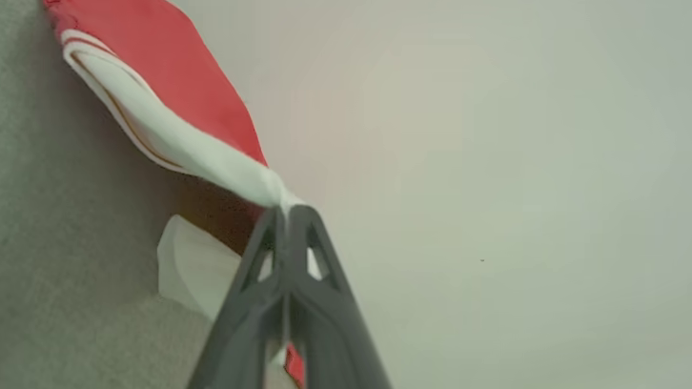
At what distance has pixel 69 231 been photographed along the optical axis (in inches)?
4.85

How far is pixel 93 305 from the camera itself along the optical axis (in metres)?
0.123

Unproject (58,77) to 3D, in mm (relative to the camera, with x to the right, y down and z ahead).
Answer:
(-96, -40, 144)

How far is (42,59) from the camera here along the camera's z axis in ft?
0.455

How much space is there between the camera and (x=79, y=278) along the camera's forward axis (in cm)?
12.1

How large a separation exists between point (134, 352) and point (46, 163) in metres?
0.063

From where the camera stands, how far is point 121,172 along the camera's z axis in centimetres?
16.5

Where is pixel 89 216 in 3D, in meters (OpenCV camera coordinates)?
(-0.079, 0.007, 0.134)

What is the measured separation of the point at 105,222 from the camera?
0.467 ft

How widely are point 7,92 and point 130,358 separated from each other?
0.085 metres

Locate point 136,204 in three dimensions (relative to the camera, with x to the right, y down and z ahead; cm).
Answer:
(-7.9, 0.4, 16.8)

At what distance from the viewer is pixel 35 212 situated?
0.113 meters

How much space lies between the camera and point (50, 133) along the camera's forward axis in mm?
131

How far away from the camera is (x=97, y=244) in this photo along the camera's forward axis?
0.441ft
